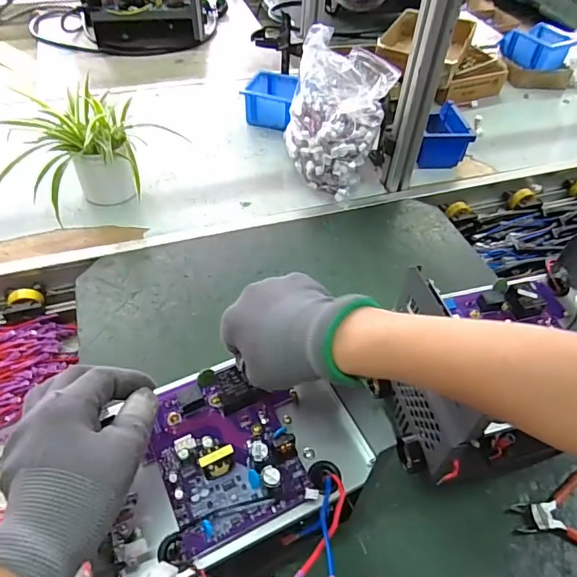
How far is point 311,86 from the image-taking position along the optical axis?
0.776m

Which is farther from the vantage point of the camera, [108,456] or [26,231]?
[26,231]

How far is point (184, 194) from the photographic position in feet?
2.641

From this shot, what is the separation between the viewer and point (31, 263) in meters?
0.696

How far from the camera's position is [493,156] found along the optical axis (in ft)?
3.029

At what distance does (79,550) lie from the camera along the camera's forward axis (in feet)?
0.823

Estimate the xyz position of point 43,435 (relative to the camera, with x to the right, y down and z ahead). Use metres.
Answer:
(-0.145, 0.087, 0.277)

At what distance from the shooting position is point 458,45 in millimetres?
1067

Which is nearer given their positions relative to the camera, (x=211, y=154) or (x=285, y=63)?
(x=211, y=154)

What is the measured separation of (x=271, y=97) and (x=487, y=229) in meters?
0.477

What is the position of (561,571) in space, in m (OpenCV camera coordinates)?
(0.260, 0.270, 0.446)

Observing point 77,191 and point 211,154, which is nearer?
point 77,191

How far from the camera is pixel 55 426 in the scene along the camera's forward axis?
0.278 meters

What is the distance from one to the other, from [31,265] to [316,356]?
22.48 inches

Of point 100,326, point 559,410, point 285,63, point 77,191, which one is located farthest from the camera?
point 285,63

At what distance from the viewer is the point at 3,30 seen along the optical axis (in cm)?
133.1

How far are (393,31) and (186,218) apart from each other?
0.659 m

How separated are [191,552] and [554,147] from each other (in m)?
1.208

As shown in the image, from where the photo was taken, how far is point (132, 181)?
0.751m

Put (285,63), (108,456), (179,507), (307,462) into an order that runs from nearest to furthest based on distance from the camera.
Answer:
(108,456) → (179,507) → (307,462) → (285,63)

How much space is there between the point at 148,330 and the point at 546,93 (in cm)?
110.7

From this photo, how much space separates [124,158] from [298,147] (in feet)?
0.930

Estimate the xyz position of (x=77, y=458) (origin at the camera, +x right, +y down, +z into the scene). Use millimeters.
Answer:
(-122, 98, 270)
